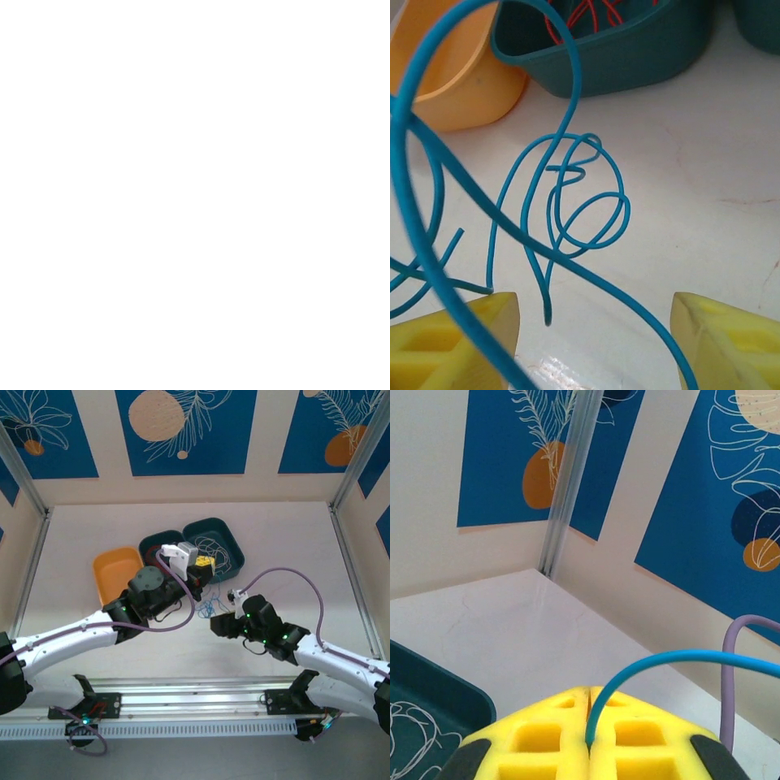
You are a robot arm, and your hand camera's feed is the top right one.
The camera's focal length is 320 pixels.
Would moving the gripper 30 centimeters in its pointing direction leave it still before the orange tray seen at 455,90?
No
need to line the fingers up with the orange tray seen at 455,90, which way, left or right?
left
